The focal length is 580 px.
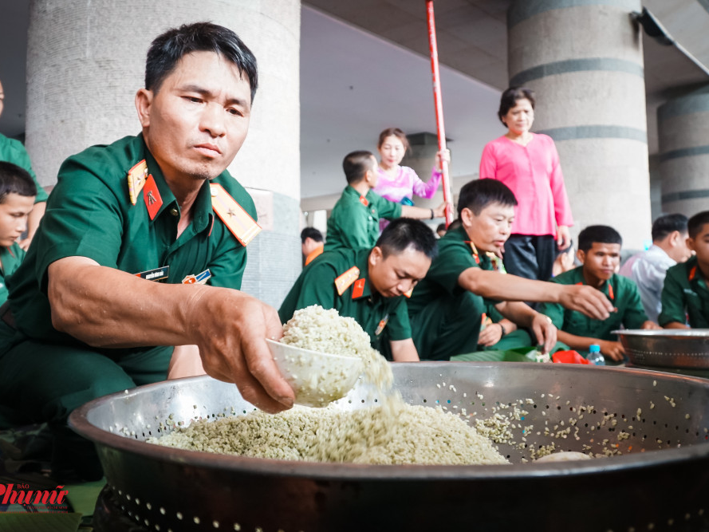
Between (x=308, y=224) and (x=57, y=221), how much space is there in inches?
792

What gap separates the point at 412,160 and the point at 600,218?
199 inches

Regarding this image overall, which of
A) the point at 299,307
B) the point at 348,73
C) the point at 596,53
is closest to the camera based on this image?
the point at 299,307

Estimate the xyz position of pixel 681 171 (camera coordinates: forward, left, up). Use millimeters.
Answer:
(8444, -4809, 1396)

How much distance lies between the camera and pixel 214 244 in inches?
59.0

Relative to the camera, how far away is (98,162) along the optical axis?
47.1 inches

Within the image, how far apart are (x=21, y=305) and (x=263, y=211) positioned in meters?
1.37

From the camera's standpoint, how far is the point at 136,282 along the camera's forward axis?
2.73 feet

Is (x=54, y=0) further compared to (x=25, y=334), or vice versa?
(x=54, y=0)

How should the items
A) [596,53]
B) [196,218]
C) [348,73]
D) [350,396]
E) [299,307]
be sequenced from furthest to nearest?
1. [348,73]
2. [596,53]
3. [299,307]
4. [196,218]
5. [350,396]

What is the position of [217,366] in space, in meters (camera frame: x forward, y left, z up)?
(0.67, 0.16, -0.12)

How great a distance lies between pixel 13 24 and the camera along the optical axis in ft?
19.3

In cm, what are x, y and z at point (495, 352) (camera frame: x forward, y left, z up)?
(220, -54, -33)

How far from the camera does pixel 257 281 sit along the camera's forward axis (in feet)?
8.69

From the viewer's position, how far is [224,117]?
3.90ft

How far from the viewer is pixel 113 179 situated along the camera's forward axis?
1194mm

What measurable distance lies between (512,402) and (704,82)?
8946mm

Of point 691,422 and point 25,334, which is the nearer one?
point 691,422

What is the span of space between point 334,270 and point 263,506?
181 centimetres

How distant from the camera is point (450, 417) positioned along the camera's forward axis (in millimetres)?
1019

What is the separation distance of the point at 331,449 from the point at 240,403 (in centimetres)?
25

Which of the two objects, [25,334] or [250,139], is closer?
[25,334]

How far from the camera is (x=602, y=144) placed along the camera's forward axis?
460 centimetres
